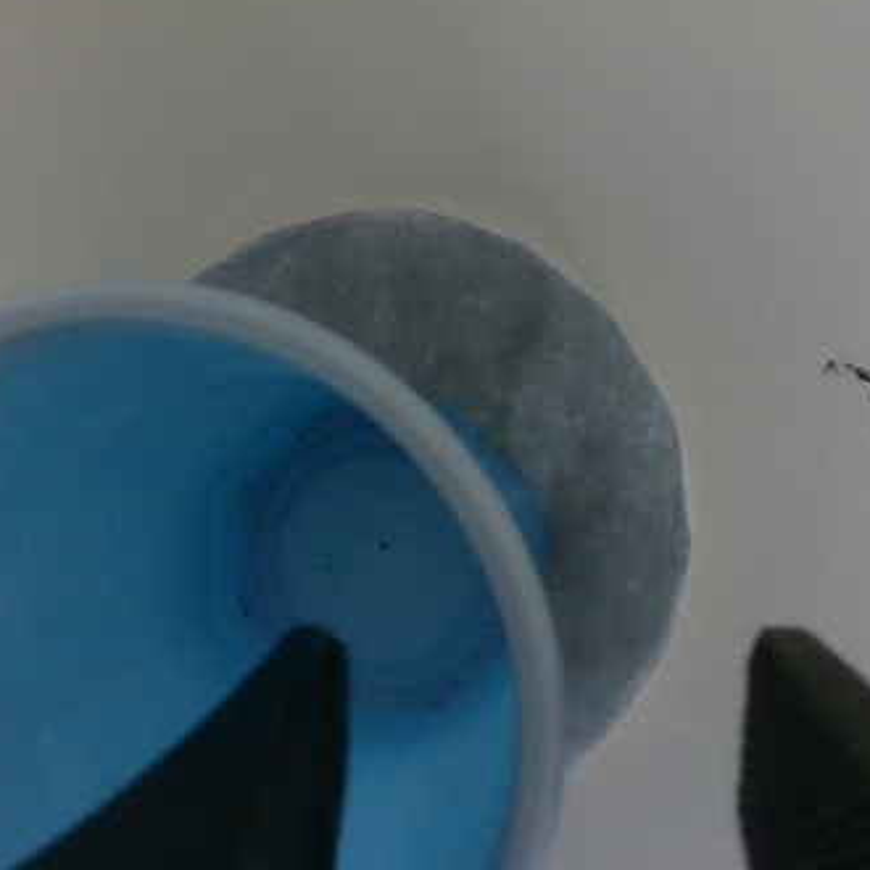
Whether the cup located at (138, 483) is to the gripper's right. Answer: no
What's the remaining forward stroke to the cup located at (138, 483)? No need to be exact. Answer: Looking down the gripper's axis, the fingertips are behind the cup located at (138, 483) by 5 cm.
